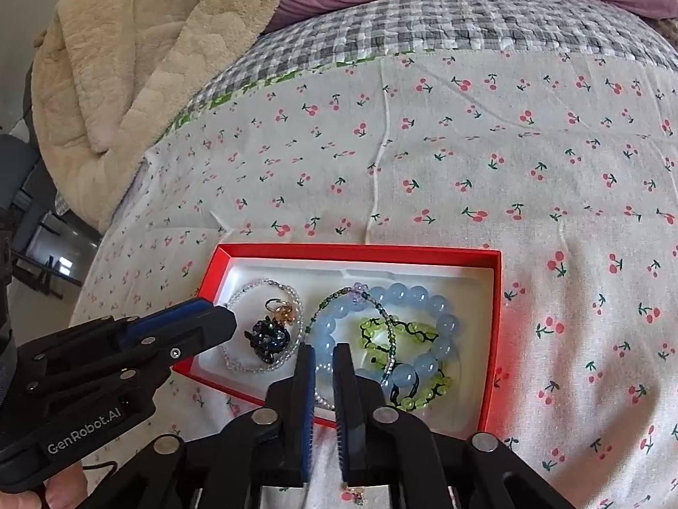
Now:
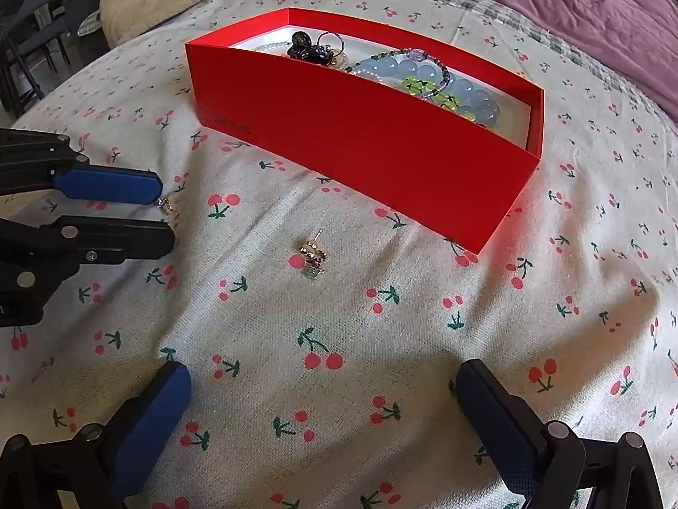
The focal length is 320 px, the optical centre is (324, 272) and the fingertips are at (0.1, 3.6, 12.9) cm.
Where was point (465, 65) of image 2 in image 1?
[412, 256]
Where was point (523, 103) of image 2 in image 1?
[484, 269]
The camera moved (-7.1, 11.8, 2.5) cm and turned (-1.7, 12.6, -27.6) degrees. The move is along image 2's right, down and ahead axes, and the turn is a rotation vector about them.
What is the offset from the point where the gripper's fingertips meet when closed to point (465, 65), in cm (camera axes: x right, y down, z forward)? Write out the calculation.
Same point in image 1: (412, 256)
Lens distortion: too large to triangulate
Depth: about 14.1 cm
Right of the camera: about 8.0 cm
Down from the camera: about -11.8 cm
From the fingertips = (right, down, depth) - fingertips = (8.0, -11.8, 14.1) - (0.1, 3.6, 12.9) = (7.9, -15.4, 1.2) cm
Would closing now pinch that exact spot? no
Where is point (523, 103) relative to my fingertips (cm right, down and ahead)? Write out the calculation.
Same point in image 1: (484, 269)
Lens distortion: too large to triangulate
Depth: about 13.4 cm
Right of the camera: about 11.0 cm
Down from the camera: about -9.4 cm
From the fingertips = (right, down, depth) - fingertips = (11.0, -9.4, 13.4) - (0.1, 3.6, 12.9) = (10.9, -13.0, 0.5) cm
Would closing now pinch that exact spot? no
